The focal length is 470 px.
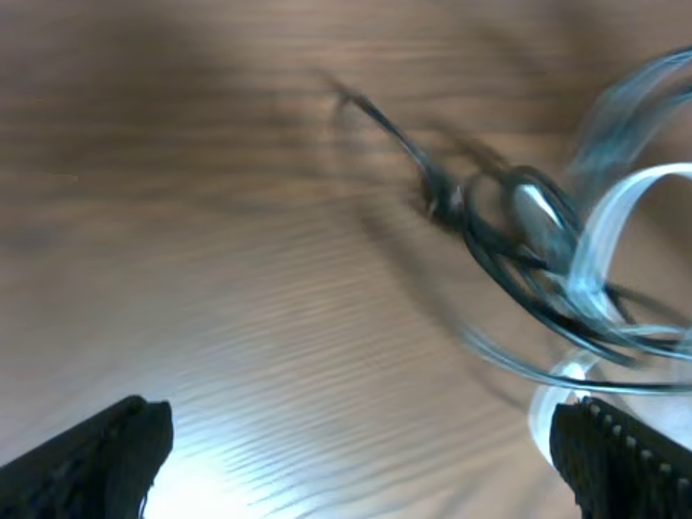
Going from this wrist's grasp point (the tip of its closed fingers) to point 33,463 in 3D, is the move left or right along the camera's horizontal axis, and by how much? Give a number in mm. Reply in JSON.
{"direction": "left", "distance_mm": 47}

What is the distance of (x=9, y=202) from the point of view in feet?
0.658

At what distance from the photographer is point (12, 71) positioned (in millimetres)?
206

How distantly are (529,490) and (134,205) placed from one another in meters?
0.284

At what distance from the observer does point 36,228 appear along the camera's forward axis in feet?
0.668

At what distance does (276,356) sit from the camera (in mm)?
238

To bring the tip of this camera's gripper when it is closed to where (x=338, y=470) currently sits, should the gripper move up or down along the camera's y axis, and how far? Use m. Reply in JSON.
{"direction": "down", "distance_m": 0.077}

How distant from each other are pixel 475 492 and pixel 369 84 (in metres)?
0.250

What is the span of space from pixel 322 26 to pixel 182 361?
195 mm

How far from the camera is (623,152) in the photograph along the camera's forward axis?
1.176 feet

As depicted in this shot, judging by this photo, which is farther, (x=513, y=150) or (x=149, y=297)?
(x=513, y=150)

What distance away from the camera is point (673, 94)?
0.393 metres

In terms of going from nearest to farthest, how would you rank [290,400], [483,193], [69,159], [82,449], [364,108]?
1. [82,449]
2. [69,159]
3. [290,400]
4. [364,108]
5. [483,193]

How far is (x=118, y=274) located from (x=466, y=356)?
0.642ft

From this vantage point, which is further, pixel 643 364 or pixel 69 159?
pixel 643 364

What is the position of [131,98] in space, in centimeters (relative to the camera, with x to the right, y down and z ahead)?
(-10.0, -7.6, 22.3)

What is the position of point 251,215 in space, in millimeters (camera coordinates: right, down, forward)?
(-48, -22, 240)

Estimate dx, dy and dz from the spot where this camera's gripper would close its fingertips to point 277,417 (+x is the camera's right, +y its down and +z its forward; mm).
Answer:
(-37, 45, 140)

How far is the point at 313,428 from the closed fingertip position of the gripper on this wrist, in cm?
15.7

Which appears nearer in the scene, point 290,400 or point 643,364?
point 290,400

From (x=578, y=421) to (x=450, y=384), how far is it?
0.191 meters

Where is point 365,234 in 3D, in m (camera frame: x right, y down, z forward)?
(0.011, -0.014, 0.264)

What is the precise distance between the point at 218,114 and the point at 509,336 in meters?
0.217

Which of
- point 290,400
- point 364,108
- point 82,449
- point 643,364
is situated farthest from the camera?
point 643,364

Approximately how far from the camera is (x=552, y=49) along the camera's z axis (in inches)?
13.31

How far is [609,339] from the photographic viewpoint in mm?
332

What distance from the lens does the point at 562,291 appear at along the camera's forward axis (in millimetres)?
316
